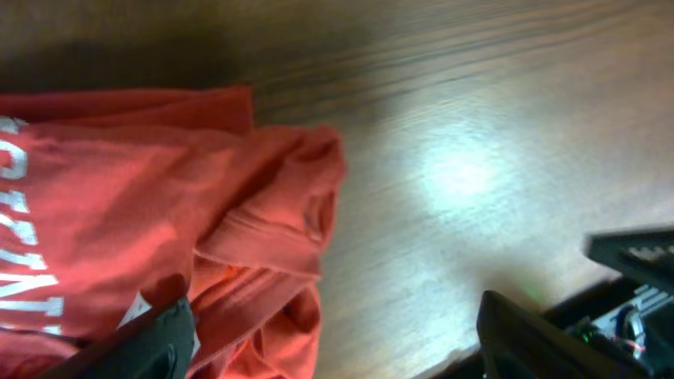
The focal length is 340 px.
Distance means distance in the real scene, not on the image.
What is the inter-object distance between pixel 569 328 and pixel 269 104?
0.419 metres

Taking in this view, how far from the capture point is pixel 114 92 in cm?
18.1

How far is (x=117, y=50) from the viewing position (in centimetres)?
17.8

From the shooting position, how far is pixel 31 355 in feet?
0.555

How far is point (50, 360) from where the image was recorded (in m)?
0.172

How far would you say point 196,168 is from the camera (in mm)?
147

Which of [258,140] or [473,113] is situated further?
[473,113]

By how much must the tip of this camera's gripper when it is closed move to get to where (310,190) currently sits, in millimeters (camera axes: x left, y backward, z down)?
(11, -56, -34)

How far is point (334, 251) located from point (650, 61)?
1.121 feet

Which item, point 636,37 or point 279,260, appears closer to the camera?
point 279,260

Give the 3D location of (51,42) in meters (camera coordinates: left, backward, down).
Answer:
(0.143, -0.168, -0.073)

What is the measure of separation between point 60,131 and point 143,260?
0.067 m

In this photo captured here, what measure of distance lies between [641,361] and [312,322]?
1.303ft

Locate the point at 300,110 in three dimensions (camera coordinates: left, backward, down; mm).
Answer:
(24, -222, -52)

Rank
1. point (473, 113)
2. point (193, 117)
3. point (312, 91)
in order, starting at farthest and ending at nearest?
point (473, 113), point (312, 91), point (193, 117)

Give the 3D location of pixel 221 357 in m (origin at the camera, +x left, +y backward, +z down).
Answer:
(0.059, -0.172, 0.085)

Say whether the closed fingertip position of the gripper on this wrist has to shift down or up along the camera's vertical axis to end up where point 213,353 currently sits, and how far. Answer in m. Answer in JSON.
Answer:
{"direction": "down", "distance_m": 0.045}

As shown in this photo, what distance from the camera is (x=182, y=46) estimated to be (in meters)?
0.188

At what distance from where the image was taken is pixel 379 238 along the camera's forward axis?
28.1 cm

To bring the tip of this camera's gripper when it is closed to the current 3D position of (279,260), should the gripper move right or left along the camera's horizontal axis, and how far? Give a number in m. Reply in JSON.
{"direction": "left", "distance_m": 0.025}

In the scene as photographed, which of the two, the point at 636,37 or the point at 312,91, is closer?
the point at 312,91

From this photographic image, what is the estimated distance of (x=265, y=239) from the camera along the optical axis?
0.148 m

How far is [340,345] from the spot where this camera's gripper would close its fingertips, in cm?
24.0

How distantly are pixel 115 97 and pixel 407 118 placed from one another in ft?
0.600

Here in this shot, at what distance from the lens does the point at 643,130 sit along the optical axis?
348 mm

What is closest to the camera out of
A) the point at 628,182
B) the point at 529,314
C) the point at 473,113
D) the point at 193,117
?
the point at 529,314

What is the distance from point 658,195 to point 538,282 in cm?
18.4
